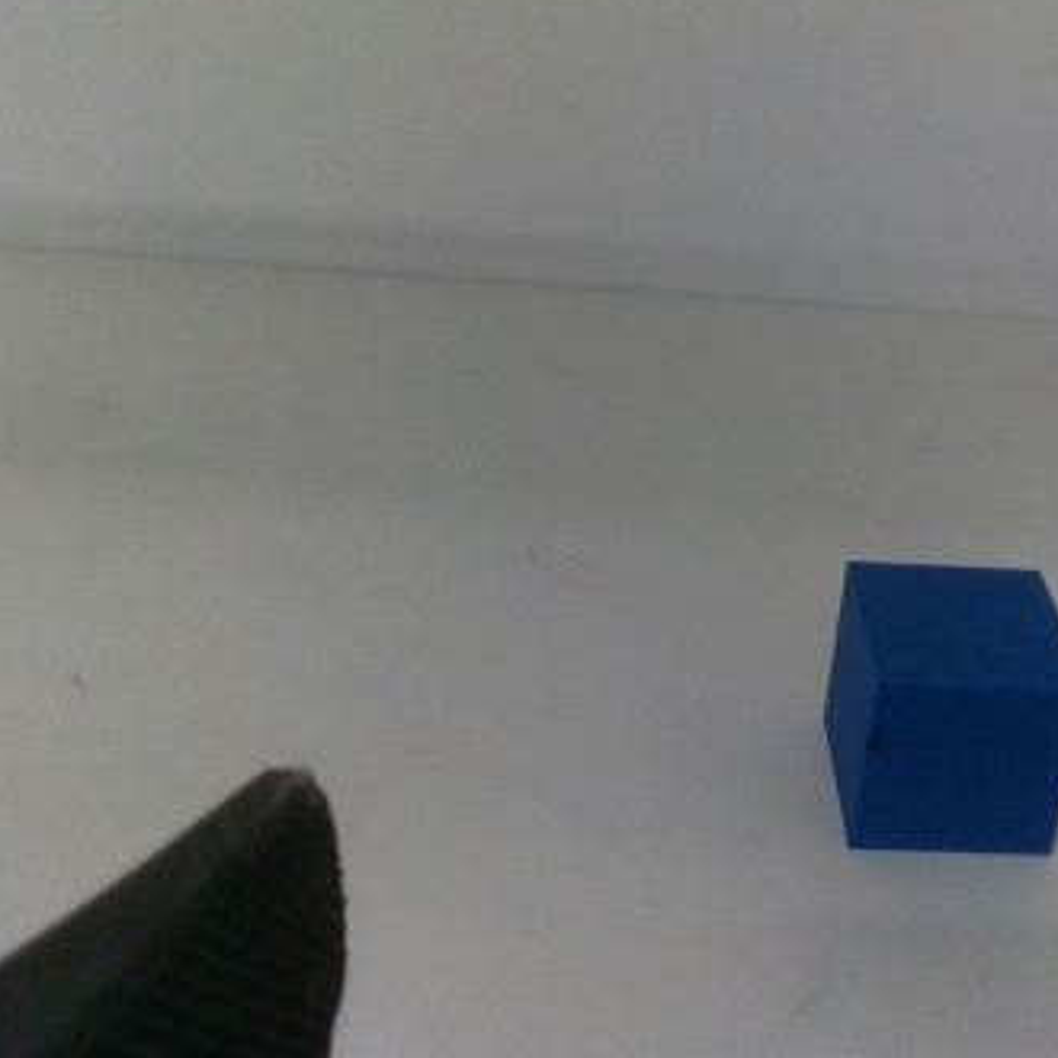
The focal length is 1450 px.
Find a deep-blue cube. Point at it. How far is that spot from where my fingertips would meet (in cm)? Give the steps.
Where the fingertips would meet: pixel (779, 879), depth ≈ 11.9 cm
Deep-blue cube: pixel (957, 703), depth ≈ 32.2 cm
Forward = object depth - fingertip depth = 32.2 - 11.9 = 20.3 cm
Right of the fingertips ≈ 5.2 cm
Down from the fingertips ≈ 1.6 cm
Total distance = √(forward² + right² + down²) = √(20.3² + 5.2² + 1.6²) = 21.0 cm
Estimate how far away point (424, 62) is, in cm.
58.9
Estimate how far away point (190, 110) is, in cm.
59.7
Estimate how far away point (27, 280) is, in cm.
60.4
